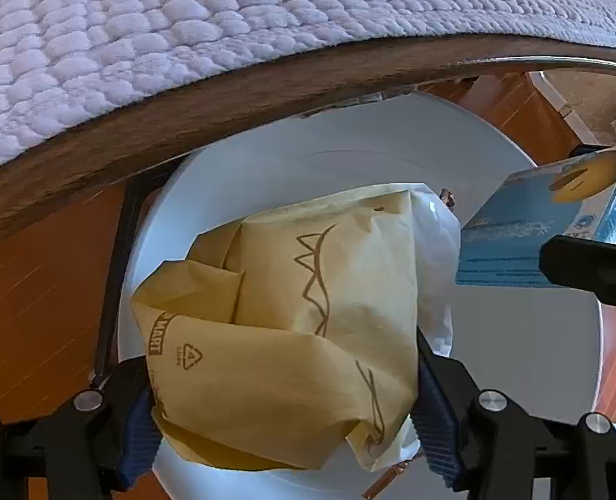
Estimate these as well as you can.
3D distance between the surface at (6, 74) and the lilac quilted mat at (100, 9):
3 centimetres
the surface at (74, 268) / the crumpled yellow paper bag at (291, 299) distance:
88 centimetres
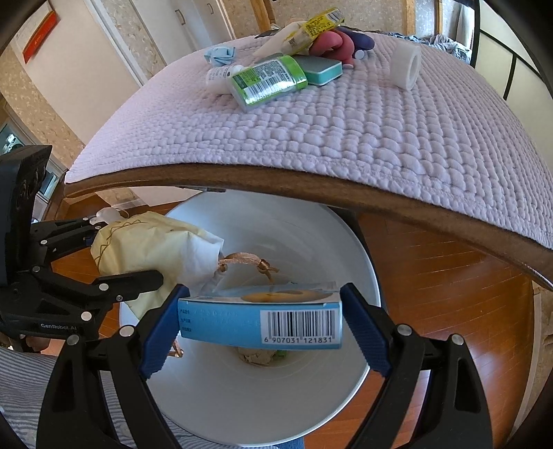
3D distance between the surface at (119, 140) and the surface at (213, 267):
23 centimetres
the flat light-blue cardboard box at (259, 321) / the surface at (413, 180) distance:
11 centimetres
